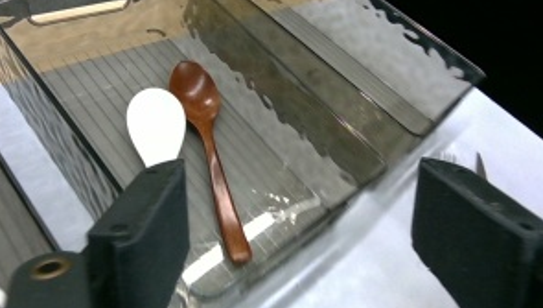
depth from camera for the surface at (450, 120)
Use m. 0.449
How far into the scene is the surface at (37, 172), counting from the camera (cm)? 26.5
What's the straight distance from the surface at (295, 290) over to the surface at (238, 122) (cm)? 14.9
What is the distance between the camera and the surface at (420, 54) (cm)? 41.3
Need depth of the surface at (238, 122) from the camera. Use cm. 34.6
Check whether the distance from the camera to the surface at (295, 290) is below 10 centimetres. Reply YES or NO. NO
